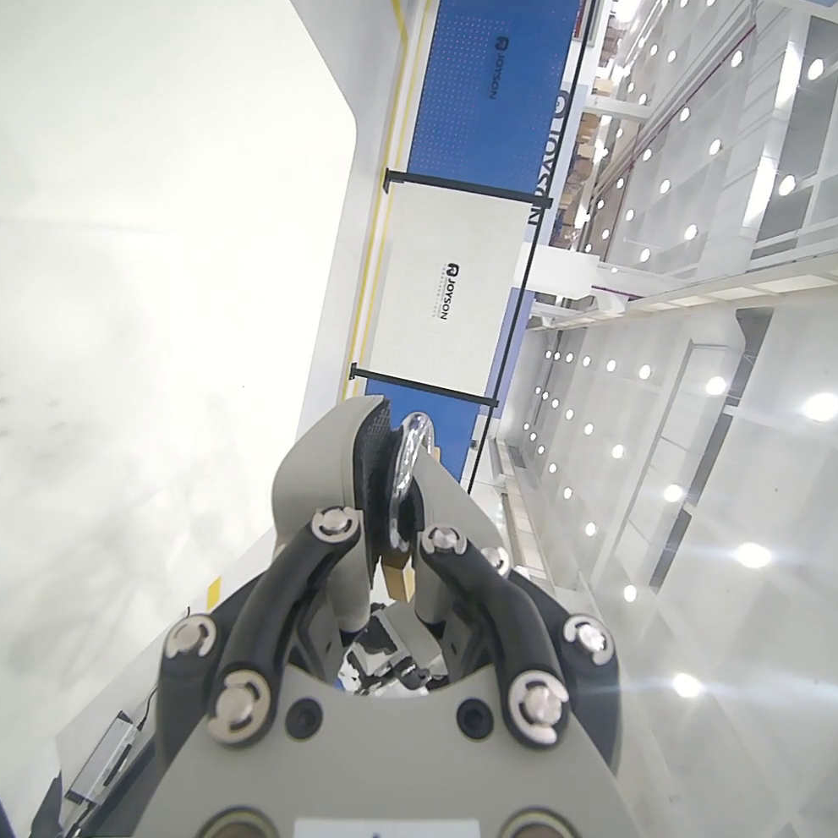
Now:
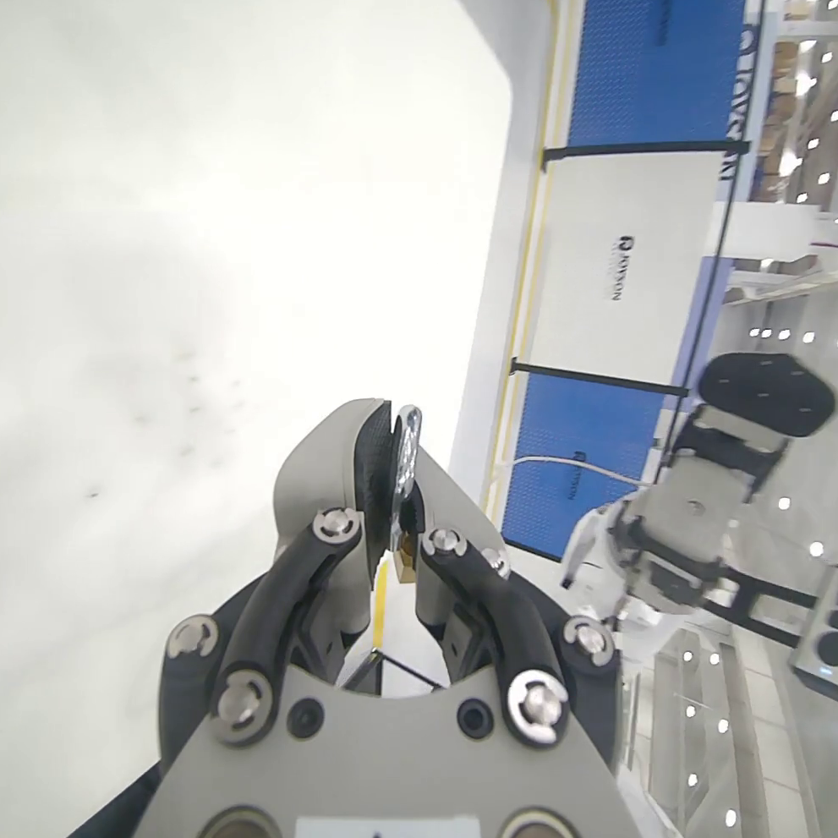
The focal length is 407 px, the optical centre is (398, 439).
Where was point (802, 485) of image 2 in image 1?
[580, 479]
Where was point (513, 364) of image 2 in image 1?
[353, 369]
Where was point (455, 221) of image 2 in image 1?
[298, 243]
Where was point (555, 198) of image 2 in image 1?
[395, 217]
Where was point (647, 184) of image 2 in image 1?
[471, 220]
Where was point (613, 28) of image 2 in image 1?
[454, 71]
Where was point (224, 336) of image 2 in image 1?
[43, 351]
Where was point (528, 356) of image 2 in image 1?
[366, 362]
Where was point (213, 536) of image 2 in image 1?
[24, 568]
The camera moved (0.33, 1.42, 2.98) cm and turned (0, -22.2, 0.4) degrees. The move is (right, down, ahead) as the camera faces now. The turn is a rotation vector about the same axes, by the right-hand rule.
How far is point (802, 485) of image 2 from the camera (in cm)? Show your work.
In image 1: (580, 479)
Lens distortion: too large to triangulate
Depth ≈ 572.6 cm
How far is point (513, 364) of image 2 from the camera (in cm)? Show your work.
In image 1: (353, 369)
Lens distortion: small
With the camera's turn undone = (353, 369) rotated by (0, 22.2, -0.4) degrees = (513, 366)
Parallax in y = 366 - 364 = 2 px, too small to triangulate
Depth ≈ 313.5 cm
